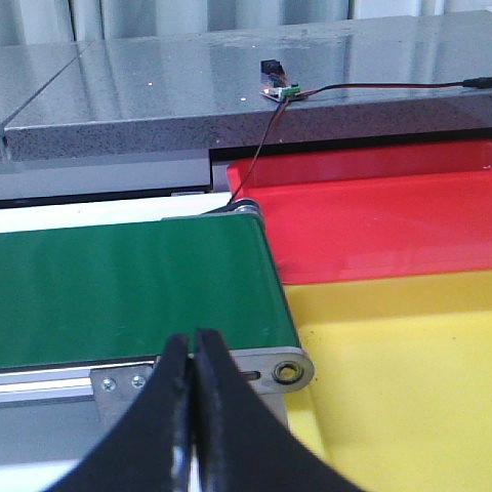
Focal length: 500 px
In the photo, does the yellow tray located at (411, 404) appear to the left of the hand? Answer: no
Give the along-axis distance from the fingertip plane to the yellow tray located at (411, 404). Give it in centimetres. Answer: Around 15.3 centimetres to go.
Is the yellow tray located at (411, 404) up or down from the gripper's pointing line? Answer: Shift down.
